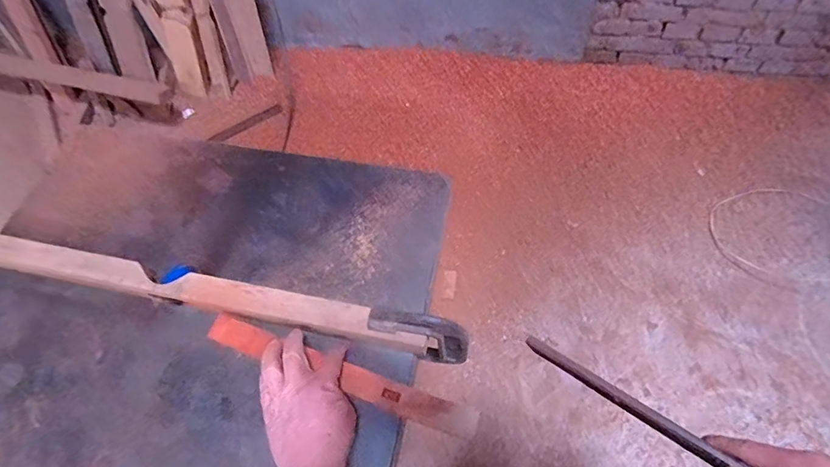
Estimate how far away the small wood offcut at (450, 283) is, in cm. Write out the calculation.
Endpoints: (450, 270), (449, 299)
Actual size ≈ 9.0 cm
Apparent size = √((450 − 449)² + (299 − 270)²) = 29 px
Focal length ≈ 450 px
Distance from the camera = focal length × actual size ÷ apparent size = 450 × 9.0 ÷ 29 = 139.7 cm
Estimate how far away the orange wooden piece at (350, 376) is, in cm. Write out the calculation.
Endpoints: (211, 326), (475, 427)
Actual size ≈ 31.8 cm
Apparent size = √((475 − 211)² + (427 − 326)²) = 283 px
Distance from the camera = focal length × actual size ÷ apparent size = 450 × 31.8 ÷ 283 = 50.6 cm
